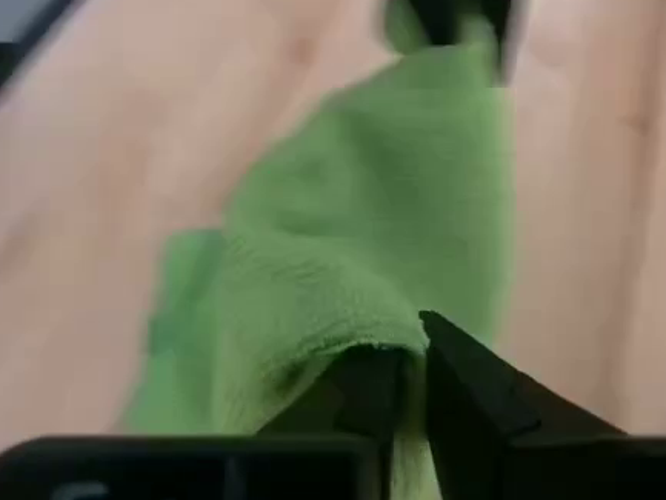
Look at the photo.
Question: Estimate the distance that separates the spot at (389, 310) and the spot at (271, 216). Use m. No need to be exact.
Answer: Roughly 0.05 metres.

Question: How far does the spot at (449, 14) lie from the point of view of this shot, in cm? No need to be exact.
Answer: Roughly 11 centimetres.

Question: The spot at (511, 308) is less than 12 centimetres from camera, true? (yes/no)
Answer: No.

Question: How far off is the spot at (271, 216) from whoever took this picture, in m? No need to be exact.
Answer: Roughly 0.13 metres.

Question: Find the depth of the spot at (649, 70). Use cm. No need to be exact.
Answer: Roughly 26 centimetres.

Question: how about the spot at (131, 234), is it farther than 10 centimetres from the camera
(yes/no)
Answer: Yes.

